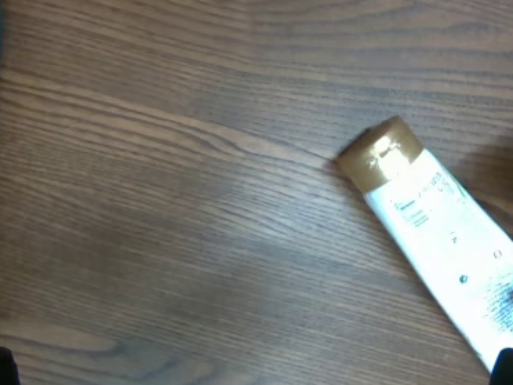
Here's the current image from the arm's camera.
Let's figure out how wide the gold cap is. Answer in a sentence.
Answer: The real-world width of the gold cap is close to 3.5 centimeters.
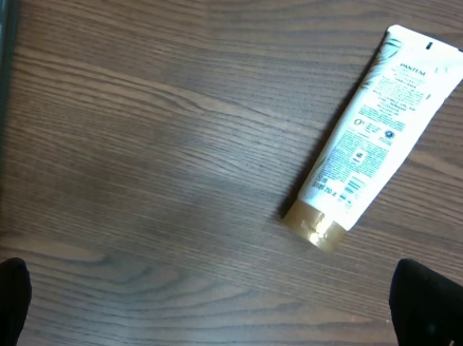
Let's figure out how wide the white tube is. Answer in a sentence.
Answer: The real-world width of the white tube is close to 6.0 centimeters.
